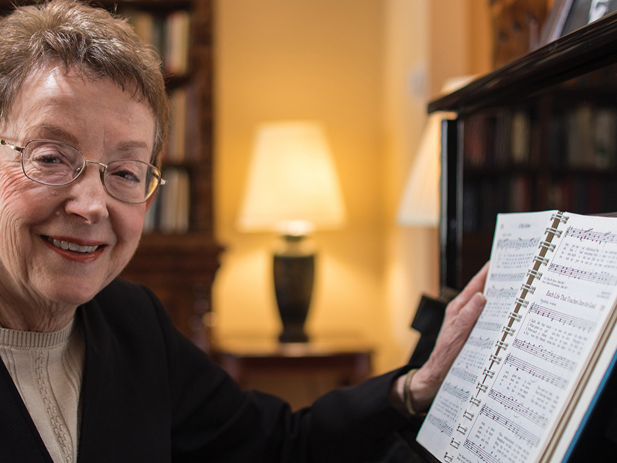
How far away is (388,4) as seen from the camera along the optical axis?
10.1 ft

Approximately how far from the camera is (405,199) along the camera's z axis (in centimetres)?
210

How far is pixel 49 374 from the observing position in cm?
89

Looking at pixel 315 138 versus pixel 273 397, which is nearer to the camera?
pixel 273 397

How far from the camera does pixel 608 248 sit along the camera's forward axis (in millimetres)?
603

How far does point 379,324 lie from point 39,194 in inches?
102

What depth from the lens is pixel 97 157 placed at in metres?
0.81

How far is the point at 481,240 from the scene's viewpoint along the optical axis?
0.99 meters

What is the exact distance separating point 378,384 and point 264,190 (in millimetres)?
1712

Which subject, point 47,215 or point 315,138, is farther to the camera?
point 315,138

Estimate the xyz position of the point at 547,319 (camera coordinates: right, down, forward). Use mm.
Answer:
(250, 93, 650)

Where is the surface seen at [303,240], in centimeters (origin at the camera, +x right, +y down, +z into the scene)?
(-2, 4, 275)

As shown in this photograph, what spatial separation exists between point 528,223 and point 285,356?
1957 mm

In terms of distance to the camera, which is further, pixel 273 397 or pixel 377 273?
pixel 377 273

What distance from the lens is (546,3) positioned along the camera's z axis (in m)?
1.58

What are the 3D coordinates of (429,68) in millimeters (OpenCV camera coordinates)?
(486, -658, 2464)

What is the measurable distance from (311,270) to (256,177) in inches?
19.0

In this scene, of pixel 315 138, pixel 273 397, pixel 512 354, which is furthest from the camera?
pixel 315 138

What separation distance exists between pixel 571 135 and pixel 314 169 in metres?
1.84

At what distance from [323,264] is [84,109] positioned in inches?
96.0

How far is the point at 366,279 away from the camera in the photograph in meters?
3.20

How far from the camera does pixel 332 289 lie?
318 centimetres

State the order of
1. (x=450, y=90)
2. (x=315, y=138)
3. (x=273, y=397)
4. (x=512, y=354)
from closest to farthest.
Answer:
(x=512, y=354) < (x=273, y=397) < (x=450, y=90) < (x=315, y=138)
